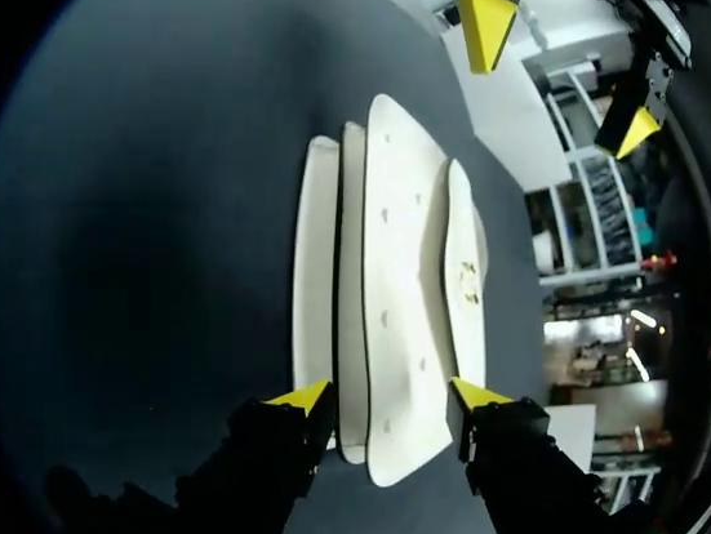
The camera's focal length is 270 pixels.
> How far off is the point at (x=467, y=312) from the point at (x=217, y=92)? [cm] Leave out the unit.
21.4
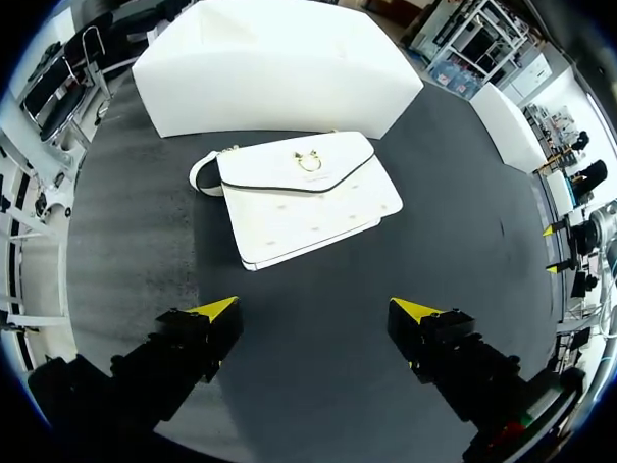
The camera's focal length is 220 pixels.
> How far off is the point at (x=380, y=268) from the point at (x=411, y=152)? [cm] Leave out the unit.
24.2
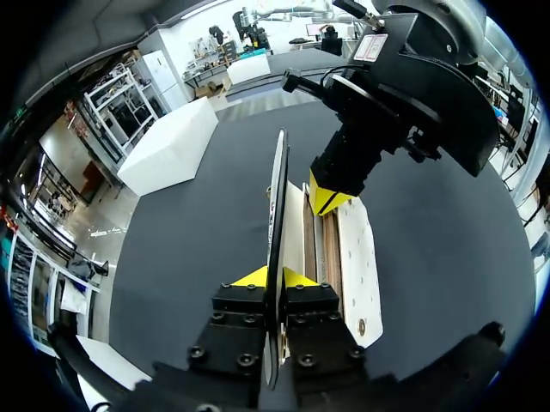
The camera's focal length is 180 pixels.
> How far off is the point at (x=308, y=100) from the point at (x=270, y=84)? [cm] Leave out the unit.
49.1
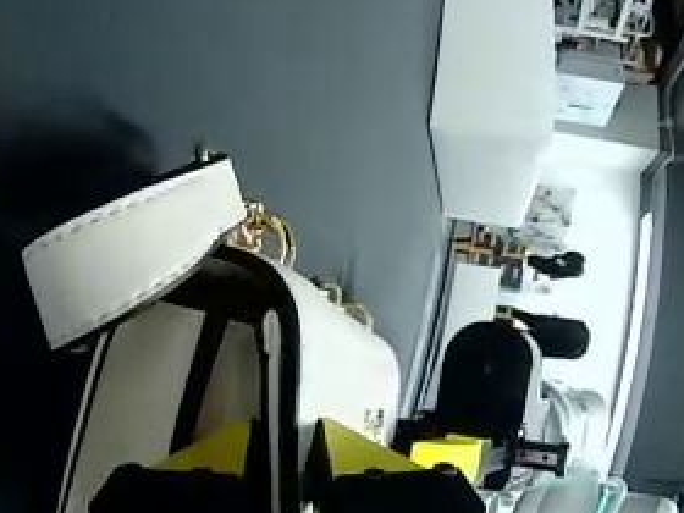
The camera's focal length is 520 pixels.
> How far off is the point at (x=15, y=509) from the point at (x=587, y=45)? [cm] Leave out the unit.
551.0
